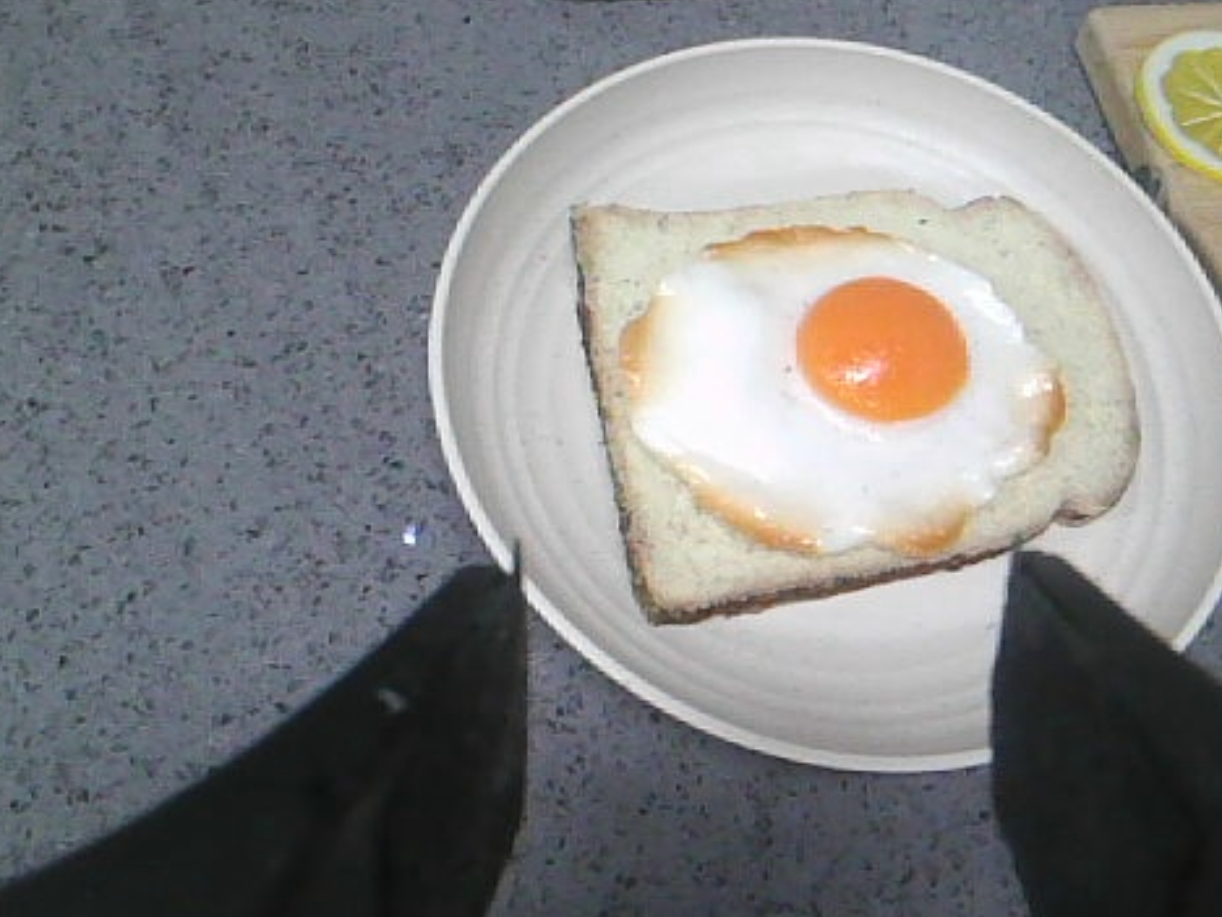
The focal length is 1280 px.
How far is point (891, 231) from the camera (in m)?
0.330
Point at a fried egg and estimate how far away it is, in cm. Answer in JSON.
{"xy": [839, 385], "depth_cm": 29.9}
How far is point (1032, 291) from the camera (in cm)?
33.1
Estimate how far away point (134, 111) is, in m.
0.337
